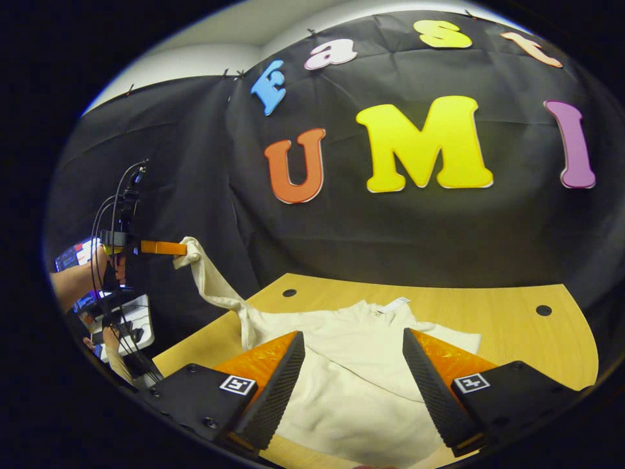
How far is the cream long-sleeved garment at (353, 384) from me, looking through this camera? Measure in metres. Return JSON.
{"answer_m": 0.287}
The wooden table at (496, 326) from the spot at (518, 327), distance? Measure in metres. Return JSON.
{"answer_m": 0.065}
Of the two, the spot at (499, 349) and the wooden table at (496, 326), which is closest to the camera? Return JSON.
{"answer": "spot at (499, 349)"}
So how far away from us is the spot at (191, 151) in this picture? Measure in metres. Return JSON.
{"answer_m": 0.839}
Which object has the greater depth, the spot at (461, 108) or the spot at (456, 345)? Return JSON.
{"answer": "spot at (461, 108)"}
